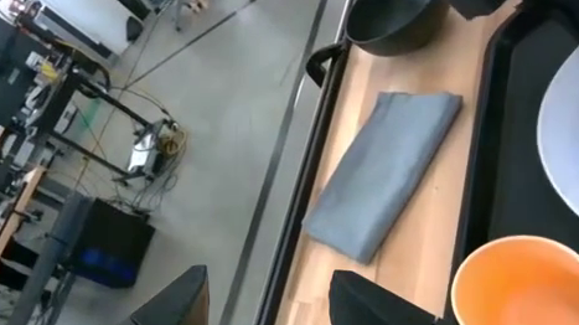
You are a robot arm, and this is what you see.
Figure out the distance from the fingertips to the cup seen at (x=528, y=297). Answer in millimeters. Use a full sentence. -> The distance separating the cup seen at (x=528, y=297) from the fingertips is 324 mm.
